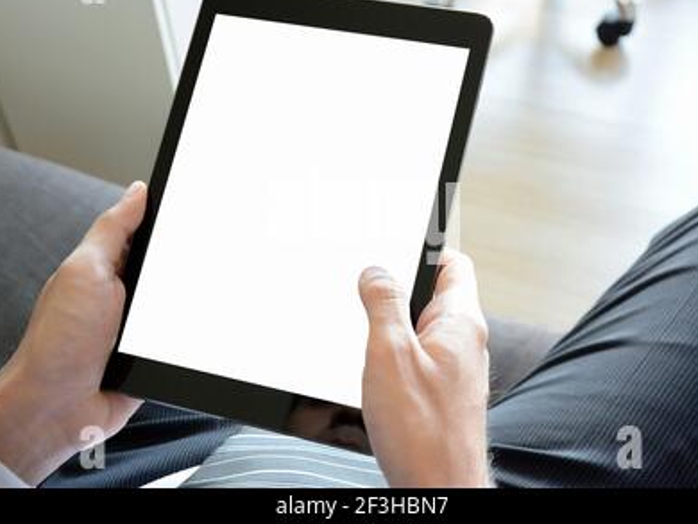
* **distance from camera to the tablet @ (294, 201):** 68.2cm.
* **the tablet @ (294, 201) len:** 24.6cm.
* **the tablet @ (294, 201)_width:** 16.6cm.
